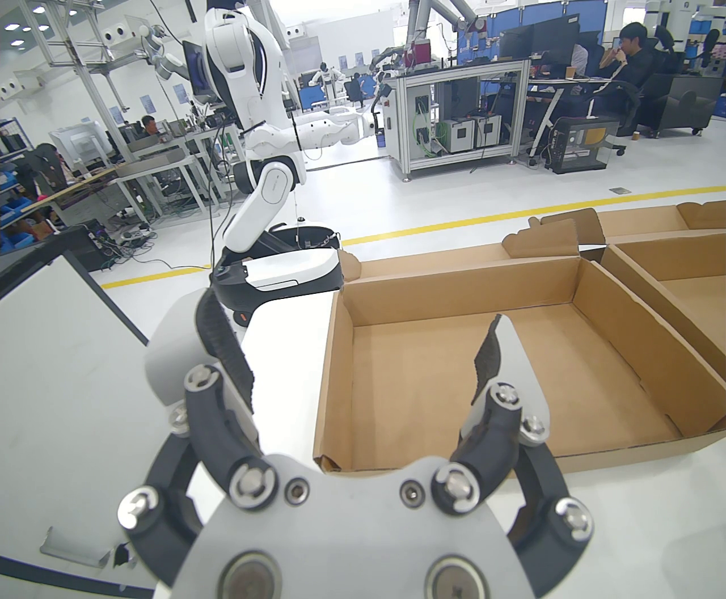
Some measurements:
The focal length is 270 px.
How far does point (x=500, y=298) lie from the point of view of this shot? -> 0.36 m.
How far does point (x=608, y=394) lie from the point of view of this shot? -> Close to 0.25 m.
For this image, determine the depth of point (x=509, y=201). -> Close to 2.14 m.
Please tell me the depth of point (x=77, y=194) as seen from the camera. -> About 2.69 m.
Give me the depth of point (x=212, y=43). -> 0.77 m.
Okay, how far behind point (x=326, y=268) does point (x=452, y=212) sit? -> Point (x=452, y=212) is farther by 0.82 m.
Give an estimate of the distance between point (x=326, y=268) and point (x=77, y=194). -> The distance is about 3.30 m.
